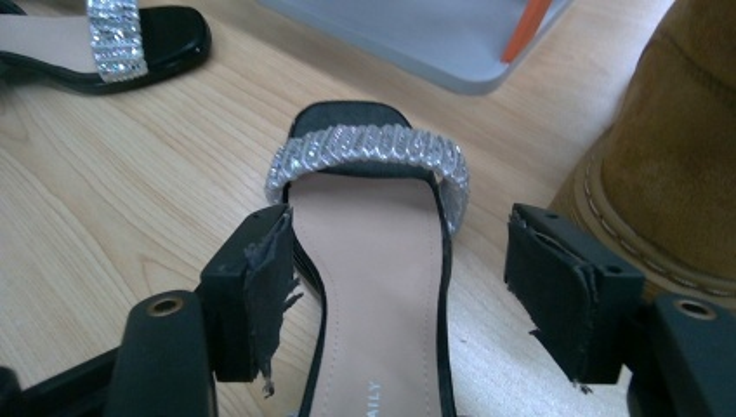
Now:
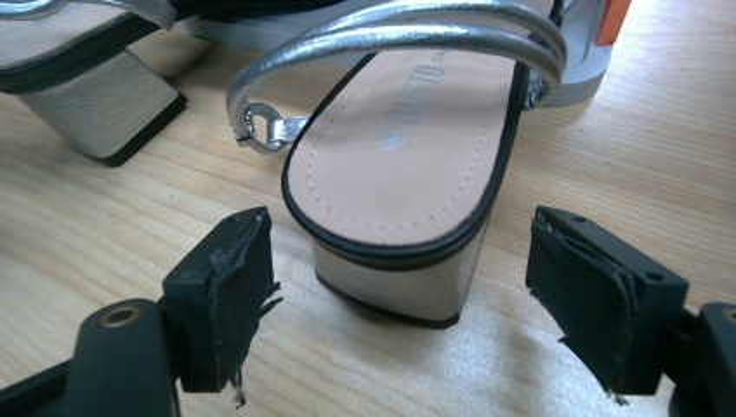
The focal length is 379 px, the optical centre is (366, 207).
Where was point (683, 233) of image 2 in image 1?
[498, 176]
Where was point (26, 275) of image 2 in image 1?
[132, 126]
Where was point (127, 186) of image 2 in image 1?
[196, 89]
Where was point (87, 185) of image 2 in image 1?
[172, 84]
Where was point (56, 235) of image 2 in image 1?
[151, 108]
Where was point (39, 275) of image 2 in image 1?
[139, 127]
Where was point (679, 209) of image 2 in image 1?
[504, 164]
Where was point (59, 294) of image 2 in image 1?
[149, 138]
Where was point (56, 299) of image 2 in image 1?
[147, 141]
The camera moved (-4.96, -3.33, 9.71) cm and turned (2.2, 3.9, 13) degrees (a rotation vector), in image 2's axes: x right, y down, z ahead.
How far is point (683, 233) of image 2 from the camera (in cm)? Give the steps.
In image 1: (498, 176)
Lens distortion: small
Corrected for the turn = (498, 176) rotated by (-2.2, -3.9, -13) degrees = (461, 166)
Parallax in x = 461 - 683 = -222 px
Pixels from centre = 461 - 366 = 95 px
Depth = (focal length * move right - pixels from centre * move ahead) / parallax = (379 * (-4.96) - 95 * 9.71) / (-222) = (-1879.84 - 922.45) / (-222) = -2802.29 / (-222) = 12.6 cm
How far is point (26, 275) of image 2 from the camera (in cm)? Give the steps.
In image 1: (132, 126)
Lens distortion: small
Corrected for the turn = (132, 126) rotated by (-2.2, -3.9, -13) degrees = (85, 197)
Parallax in y = 197 - 275 = -78 px
Pixels from centre = 197 - 207 = -10 px
Depth = (focal length * move down - pixels from centre * move ahead) / parallax = (379 * (-3.33) - (-10) * 9.71) / (-78) = (-1262.07 - (-97.1)) / (-78) = -1164.97 / (-78) = 14.9 cm
